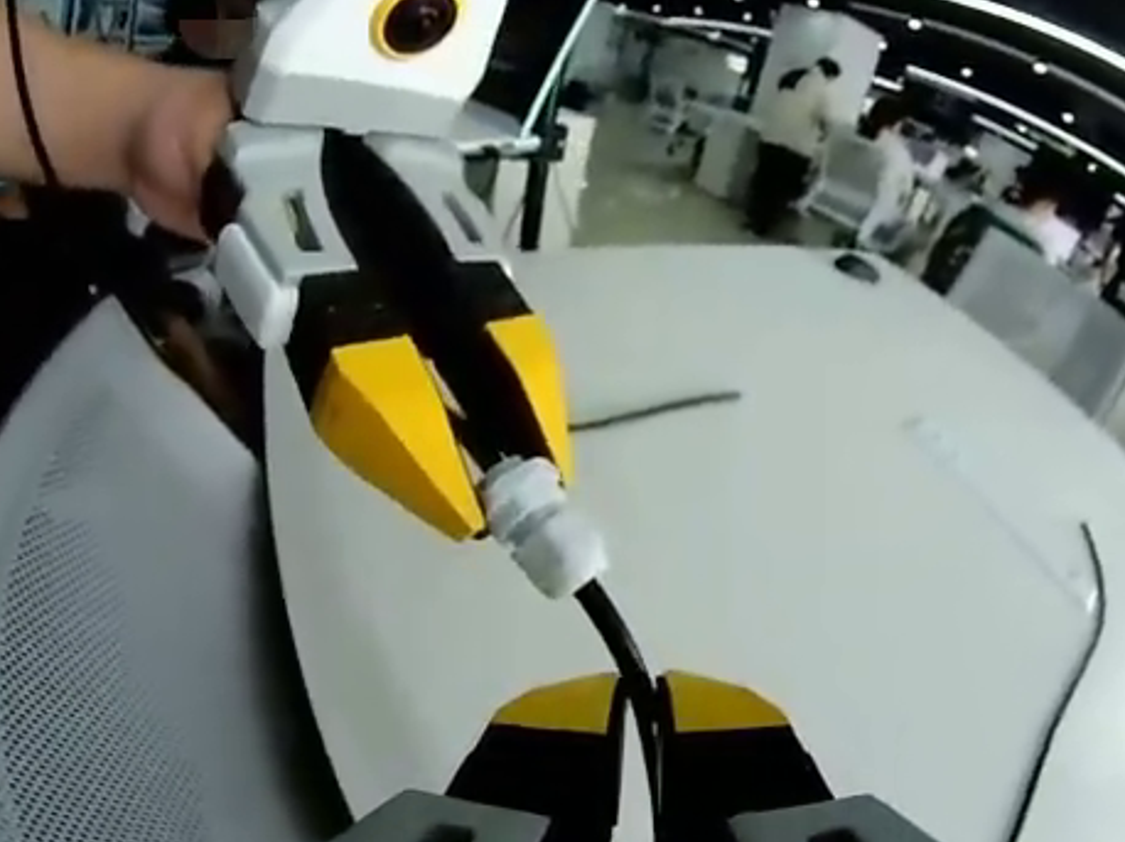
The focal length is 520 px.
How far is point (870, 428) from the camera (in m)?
0.492
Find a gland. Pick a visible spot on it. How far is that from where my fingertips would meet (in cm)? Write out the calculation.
Where the fingertips would meet: at (637, 660), depth ≈ 12.5 cm
Gland: at (544, 521), depth ≈ 10.3 cm
Forward = object depth - fingertip depth = 10.3 - 12.5 = -2.2 cm
Right of the fingertips ≈ -2.0 cm
Down from the fingertips ≈ -4.2 cm
Straight-line distance = √(forward² + right² + down²) = √((-2.2)² + (-2.0)² + (-4.2)²) = 5.1 cm
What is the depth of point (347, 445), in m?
0.100
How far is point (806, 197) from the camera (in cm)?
262.2
